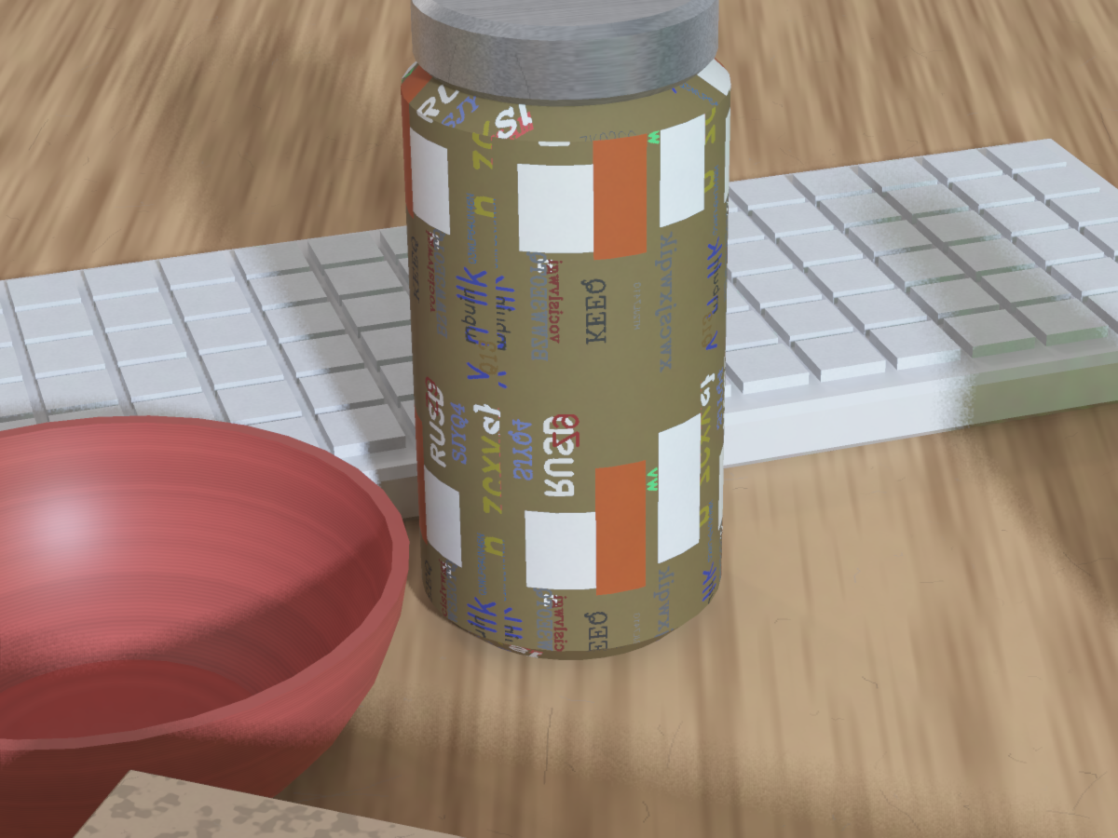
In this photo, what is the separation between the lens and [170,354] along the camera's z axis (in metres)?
0.608

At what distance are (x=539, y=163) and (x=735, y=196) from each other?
23.0cm

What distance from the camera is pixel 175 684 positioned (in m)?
0.508

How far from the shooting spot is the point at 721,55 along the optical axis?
83.3 centimetres

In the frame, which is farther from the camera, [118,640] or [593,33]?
[118,640]

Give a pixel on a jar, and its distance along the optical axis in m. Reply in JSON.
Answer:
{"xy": [568, 316], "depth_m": 0.479}

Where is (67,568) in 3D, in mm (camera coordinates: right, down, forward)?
(-98, 30, 519)

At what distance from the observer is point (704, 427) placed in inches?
19.95

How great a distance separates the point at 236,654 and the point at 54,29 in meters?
0.408

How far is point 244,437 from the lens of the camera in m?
0.513

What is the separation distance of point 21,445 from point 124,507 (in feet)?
0.078

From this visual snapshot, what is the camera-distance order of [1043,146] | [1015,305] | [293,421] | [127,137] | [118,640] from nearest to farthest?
[118,640], [293,421], [1015,305], [1043,146], [127,137]

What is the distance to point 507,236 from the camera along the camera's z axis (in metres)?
0.474

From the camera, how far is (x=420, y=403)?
1.677ft

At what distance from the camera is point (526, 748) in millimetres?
495

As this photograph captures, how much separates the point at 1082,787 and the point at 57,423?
21.0 centimetres

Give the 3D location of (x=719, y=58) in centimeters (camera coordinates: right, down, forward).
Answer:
(5.1, -11.5, 83.1)

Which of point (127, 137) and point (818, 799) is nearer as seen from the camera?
point (818, 799)
